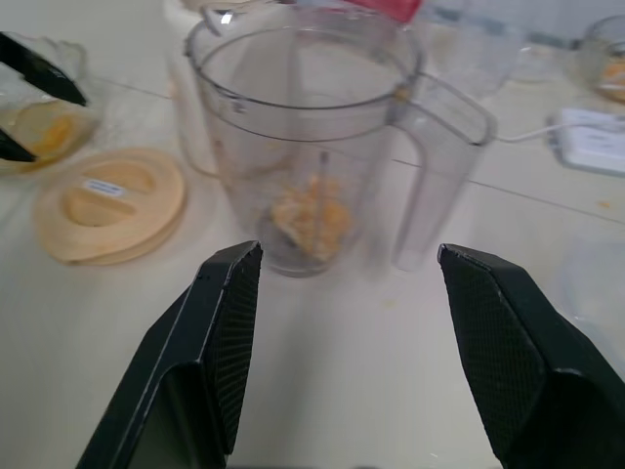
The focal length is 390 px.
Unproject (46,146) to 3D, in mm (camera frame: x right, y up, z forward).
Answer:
(-275, 93, 399)

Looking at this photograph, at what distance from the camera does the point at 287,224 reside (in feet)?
0.90

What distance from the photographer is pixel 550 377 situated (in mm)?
56

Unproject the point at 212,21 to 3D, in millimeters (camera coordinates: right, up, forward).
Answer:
(-59, 131, 235)

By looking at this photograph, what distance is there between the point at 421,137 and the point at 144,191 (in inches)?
10.39

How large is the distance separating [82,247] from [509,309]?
1.097ft

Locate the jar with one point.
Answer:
[303,147]

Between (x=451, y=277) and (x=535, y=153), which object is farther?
(x=535, y=153)

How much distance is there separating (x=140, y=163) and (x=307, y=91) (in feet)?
0.64

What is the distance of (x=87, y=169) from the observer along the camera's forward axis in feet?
1.23

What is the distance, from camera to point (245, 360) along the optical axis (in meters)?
0.08

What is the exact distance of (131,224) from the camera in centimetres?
33.2

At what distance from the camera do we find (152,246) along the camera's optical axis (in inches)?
13.05

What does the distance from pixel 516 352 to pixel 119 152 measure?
417mm

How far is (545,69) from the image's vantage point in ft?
1.80

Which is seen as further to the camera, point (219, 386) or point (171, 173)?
point (171, 173)

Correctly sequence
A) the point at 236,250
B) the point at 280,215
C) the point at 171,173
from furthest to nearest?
the point at 171,173 → the point at 280,215 → the point at 236,250

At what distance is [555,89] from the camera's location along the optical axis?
1.700 feet
